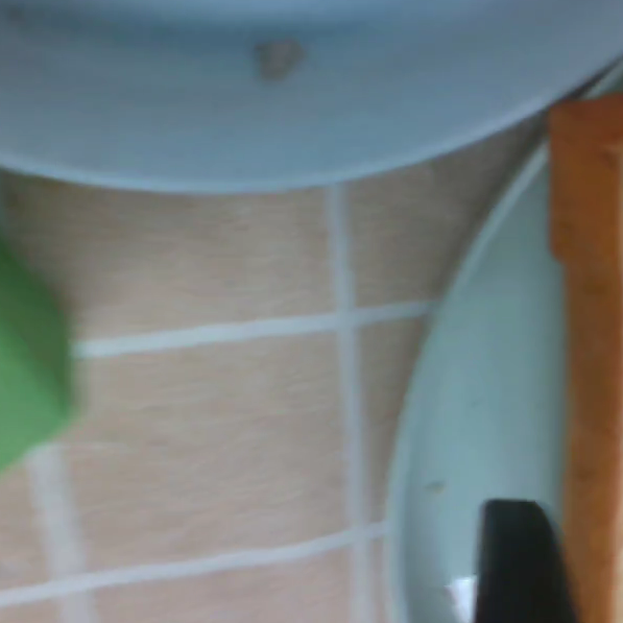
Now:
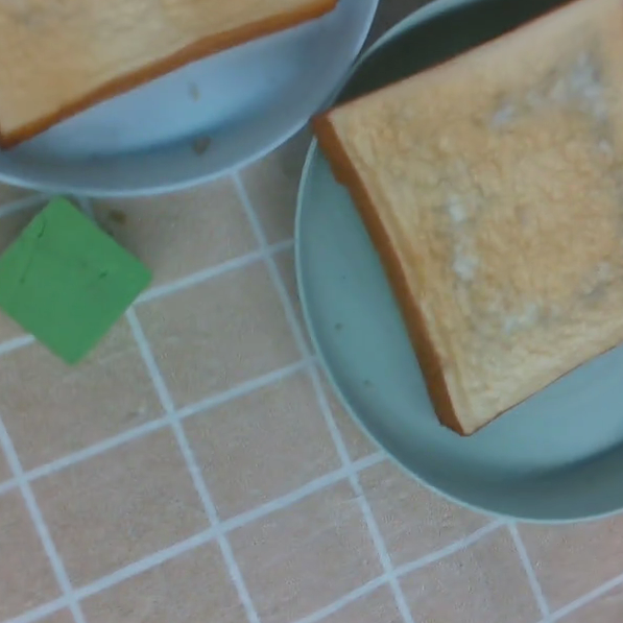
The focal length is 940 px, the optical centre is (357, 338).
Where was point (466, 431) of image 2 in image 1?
out of view
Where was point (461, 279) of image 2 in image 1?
out of view
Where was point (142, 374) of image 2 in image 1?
[29, 506]
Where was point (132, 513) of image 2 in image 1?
out of view
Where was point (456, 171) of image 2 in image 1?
out of view
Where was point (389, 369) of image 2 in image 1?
hidden
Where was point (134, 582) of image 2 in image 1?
out of view
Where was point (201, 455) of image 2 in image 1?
out of view
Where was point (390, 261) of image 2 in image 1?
[599, 451]
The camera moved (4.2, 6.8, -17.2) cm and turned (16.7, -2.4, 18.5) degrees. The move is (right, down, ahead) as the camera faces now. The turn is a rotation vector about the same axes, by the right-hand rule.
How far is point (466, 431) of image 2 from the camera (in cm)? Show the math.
In image 1: out of view, so can't triangulate
Estimated depth ≈ 31.5 cm
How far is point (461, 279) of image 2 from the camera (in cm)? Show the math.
In image 1: out of view, so can't triangulate
Estimated depth ≈ 30.9 cm
